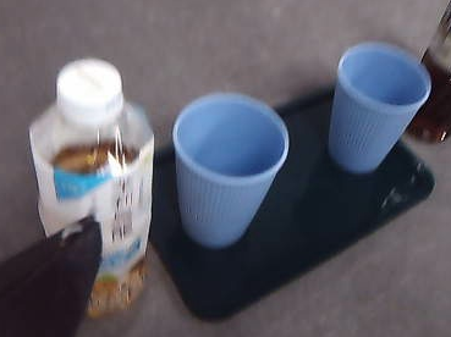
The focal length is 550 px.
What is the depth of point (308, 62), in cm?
66.2
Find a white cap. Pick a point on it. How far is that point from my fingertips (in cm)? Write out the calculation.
Where the fingertips would meet: at (312, 229), depth ≈ 12.3 cm
White cap: at (88, 82), depth ≈ 28.1 cm
Ahead = object depth − fingertip depth = 28.1 − 12.3 = 15.8 cm
Right of the fingertips ≈ -11.2 cm
Down from the fingertips ≈ -3.7 cm
Total distance = √(ahead² + right² + down²) = √(15.8² + (-11.2)² + (-3.7)²) = 19.7 cm
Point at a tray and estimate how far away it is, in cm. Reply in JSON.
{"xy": [319, 208], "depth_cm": 50.9}
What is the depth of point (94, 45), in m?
0.603
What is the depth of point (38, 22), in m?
0.608
